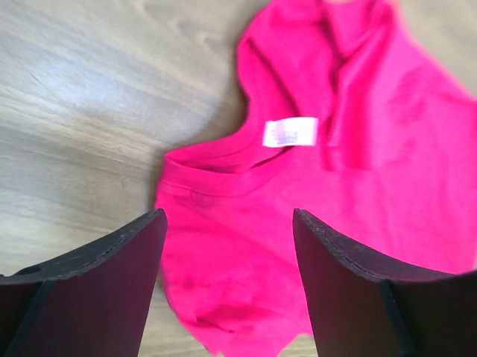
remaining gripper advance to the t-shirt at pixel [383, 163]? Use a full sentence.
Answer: The fingertips would come level with the t-shirt after a forward move of 16.2 cm.
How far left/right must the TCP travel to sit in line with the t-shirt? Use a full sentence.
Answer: To line the gripper up with the t-shirt, it needs to move 18.3 cm to the right.
